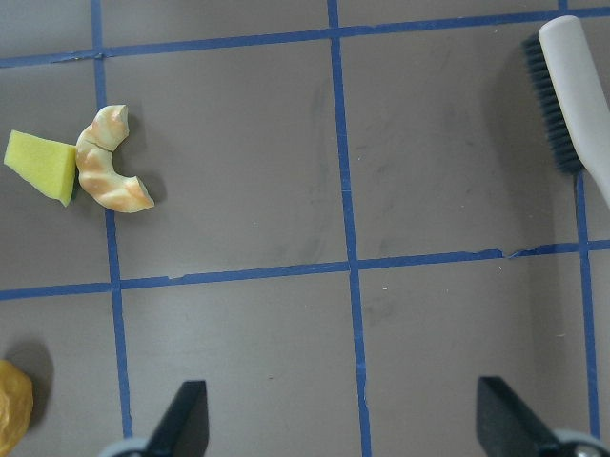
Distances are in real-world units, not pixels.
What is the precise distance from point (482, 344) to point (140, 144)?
1.342ft

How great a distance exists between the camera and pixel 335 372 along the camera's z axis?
1.494 ft

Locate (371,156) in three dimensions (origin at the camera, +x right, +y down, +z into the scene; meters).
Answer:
(0.062, -0.071, 0.452)

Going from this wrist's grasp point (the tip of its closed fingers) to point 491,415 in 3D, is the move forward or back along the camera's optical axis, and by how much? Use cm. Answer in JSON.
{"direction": "back", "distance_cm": 2.5}

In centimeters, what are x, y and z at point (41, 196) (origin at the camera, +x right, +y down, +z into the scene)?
(-28.1, -3.0, 45.8)

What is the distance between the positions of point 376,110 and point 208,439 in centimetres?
37.2

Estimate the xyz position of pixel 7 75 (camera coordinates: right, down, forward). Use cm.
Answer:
(-31.5, -15.6, 45.4)

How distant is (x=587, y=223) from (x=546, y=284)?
0.247ft

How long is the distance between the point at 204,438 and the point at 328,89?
0.376 meters

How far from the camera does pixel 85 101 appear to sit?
45.5 cm

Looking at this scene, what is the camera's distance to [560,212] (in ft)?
1.479

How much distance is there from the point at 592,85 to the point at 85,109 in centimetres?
49.3

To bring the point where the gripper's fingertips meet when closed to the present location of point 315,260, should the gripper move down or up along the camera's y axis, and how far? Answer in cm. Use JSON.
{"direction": "up", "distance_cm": 2.4}

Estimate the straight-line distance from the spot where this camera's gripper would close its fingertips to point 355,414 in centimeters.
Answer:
32.7

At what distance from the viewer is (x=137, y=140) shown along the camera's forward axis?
45.5cm

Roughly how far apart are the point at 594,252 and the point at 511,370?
5.85 inches

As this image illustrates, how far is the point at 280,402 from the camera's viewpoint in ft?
1.496

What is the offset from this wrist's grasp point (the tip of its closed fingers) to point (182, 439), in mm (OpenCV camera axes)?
(-44, -4, -45)

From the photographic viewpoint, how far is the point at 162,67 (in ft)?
1.483

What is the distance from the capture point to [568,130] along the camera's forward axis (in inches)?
17.06

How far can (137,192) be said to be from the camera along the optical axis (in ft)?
1.407

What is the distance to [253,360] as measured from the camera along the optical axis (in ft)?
1.495
